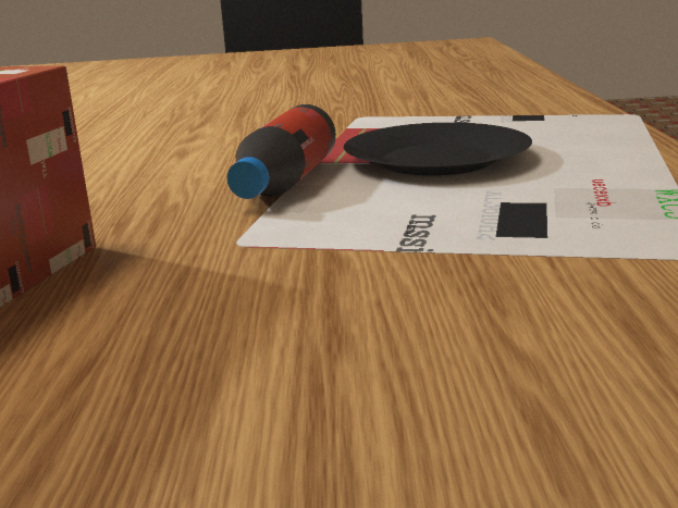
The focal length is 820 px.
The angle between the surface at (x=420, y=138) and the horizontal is 23 deg.
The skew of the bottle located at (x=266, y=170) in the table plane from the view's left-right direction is 75 deg.
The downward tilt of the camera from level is 21 deg.
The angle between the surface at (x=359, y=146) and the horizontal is 20 deg.
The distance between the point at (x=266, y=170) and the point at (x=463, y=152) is 0.221 m.
